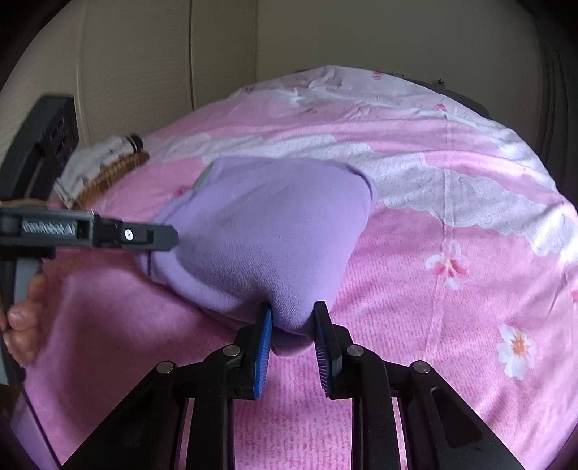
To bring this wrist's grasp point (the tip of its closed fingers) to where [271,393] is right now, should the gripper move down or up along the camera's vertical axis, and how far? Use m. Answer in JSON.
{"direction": "down", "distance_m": 0.047}

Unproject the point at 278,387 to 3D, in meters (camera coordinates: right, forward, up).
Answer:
(-0.007, 0.111, -0.081)

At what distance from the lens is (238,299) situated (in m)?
0.13

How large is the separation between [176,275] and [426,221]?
0.25 metres

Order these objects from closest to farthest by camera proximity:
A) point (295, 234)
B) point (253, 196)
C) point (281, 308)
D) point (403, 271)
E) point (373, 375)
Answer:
point (373, 375)
point (281, 308)
point (295, 234)
point (253, 196)
point (403, 271)

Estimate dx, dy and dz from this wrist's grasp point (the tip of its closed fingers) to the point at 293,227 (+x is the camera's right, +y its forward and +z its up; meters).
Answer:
(0.000, 0.005, 0.049)

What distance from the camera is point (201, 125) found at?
0.51 meters

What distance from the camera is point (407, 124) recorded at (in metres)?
0.38

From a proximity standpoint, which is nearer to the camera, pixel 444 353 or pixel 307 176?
pixel 444 353

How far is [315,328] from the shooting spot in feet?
0.33

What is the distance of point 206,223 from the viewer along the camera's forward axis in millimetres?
141

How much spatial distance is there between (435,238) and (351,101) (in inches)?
18.49

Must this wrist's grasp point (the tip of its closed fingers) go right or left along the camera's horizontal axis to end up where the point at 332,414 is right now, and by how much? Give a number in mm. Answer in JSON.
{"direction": "right", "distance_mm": 22}

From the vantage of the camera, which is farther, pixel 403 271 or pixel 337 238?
pixel 403 271

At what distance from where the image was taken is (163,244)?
136 mm

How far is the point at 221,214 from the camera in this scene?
0.474ft

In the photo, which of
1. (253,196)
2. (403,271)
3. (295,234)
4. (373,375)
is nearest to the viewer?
(373,375)

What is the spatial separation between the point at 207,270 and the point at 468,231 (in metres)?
0.27

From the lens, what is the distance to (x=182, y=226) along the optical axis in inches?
5.65

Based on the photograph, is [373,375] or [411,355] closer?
[373,375]

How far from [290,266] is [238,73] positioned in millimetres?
2277

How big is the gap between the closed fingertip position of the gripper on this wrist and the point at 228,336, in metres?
0.05

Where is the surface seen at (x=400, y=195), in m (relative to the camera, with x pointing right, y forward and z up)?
(0.142, 0.259, 0.070)

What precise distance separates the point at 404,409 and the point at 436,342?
0.10 m

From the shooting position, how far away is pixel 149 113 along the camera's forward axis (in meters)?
1.04

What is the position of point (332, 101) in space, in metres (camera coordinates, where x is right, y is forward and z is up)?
(0.112, 0.502, 0.400)

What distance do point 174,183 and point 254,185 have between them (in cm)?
22.6
